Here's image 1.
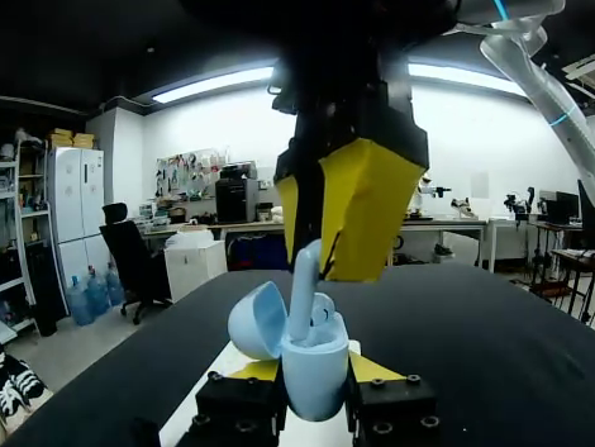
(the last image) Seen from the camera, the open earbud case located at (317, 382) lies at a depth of 0.08 meters.
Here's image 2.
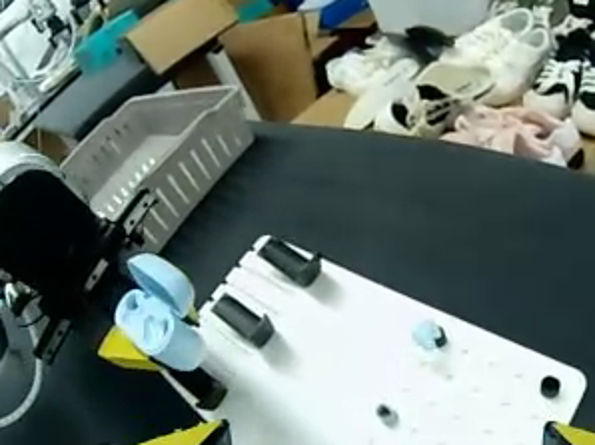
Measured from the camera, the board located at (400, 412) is 0.23 meters away.
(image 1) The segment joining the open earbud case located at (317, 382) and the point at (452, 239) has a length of 3.15 meters.
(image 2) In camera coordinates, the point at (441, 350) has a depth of 0.25 meters.
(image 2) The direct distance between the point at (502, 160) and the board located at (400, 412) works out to 0.25 meters.
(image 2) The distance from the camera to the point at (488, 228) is 0.31 meters.
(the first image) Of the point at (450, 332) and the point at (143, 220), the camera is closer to the point at (450, 332).
